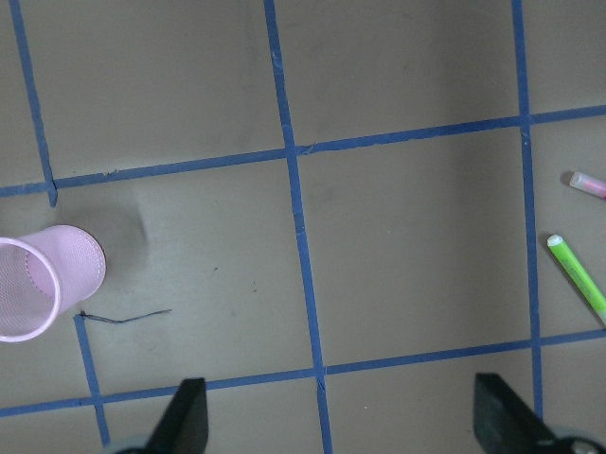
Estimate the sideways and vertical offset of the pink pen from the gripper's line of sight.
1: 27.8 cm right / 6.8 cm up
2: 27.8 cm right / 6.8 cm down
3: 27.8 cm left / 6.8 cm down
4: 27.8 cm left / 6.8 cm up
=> 1
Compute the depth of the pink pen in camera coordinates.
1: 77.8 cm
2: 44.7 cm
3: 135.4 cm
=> 2
